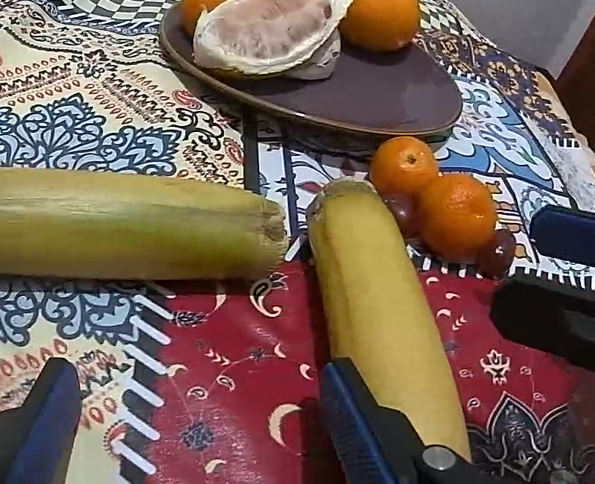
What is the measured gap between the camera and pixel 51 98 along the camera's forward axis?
0.620ft

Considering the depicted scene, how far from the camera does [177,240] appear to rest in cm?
13.7

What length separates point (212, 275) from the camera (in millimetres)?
147

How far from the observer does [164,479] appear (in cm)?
10.7

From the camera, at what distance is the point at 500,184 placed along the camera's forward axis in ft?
0.815

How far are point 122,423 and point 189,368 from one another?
2.7cm

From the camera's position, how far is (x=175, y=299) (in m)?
0.148

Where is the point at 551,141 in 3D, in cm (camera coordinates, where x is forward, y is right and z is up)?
(35.4, 22.8, 8.6)

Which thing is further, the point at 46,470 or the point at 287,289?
the point at 287,289

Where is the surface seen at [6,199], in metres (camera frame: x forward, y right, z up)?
(0.115, -0.084, 0.013)

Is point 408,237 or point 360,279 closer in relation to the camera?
point 360,279

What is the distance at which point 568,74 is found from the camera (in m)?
1.911

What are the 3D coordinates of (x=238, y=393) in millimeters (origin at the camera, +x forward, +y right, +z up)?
(130, -16, -45)

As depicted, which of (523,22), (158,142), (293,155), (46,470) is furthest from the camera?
(523,22)

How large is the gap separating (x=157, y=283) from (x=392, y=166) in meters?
0.117

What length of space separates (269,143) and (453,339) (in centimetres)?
12.4

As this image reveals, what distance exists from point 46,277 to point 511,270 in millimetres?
202

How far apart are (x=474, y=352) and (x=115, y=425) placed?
5.13 inches

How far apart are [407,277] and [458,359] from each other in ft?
0.134

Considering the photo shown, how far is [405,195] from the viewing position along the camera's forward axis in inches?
7.94

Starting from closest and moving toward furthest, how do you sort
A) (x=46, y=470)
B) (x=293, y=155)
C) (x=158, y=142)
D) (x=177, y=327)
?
(x=46, y=470) < (x=177, y=327) < (x=158, y=142) < (x=293, y=155)

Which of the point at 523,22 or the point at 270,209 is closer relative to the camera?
the point at 270,209

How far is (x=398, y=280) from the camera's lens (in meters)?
0.147
